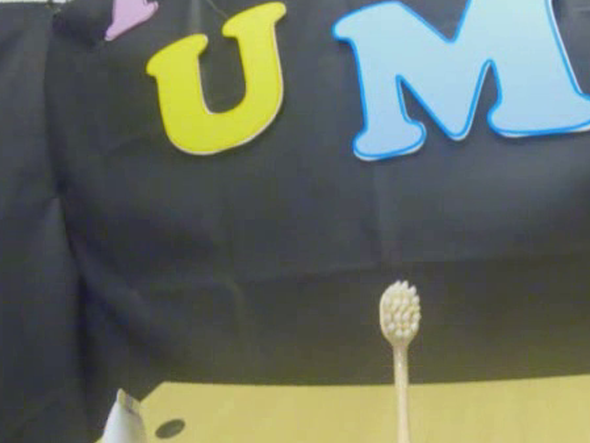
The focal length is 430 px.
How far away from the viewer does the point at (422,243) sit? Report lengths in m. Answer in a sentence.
From the viewpoint of this photo, the point at (422,243) is 0.596 metres away.
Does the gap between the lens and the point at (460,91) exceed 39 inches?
No
